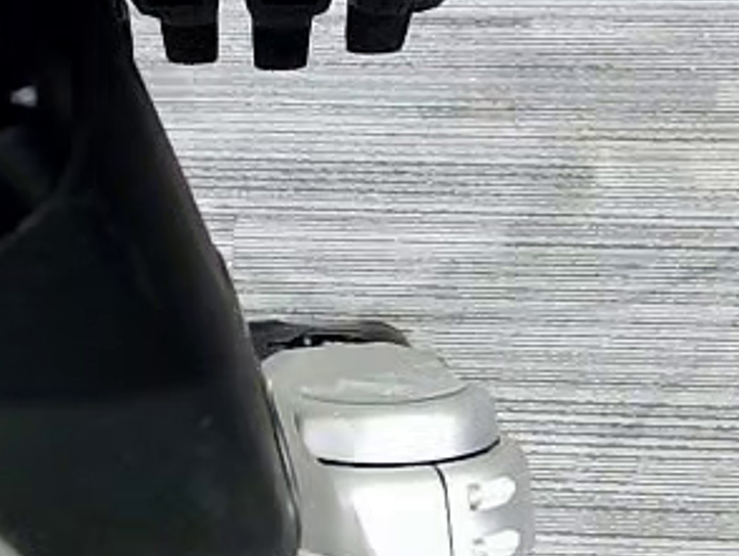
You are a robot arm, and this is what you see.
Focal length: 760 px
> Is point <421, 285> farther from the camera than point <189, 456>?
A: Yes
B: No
A
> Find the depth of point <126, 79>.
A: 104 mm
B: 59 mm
B
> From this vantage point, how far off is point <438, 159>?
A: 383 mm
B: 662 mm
B
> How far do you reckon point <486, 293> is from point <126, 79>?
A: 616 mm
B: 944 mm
A
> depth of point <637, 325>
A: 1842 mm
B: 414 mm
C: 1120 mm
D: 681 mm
D
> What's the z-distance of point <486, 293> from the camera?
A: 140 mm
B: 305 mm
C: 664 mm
C
